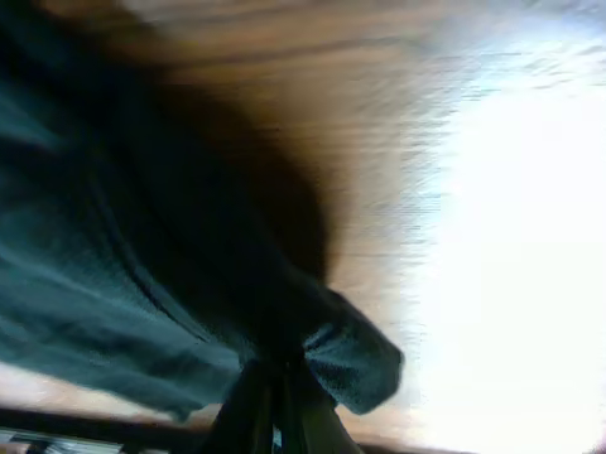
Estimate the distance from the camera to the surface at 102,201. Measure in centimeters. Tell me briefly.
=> I'd estimate 13 cm.
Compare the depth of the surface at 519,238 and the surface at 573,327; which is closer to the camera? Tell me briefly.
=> The surface at 519,238, it seems.
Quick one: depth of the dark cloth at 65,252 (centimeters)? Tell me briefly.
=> Its depth is about 14 cm.
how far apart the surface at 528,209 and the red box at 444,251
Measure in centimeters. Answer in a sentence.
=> I'd need a view that shows the red box, and this one doesn't.
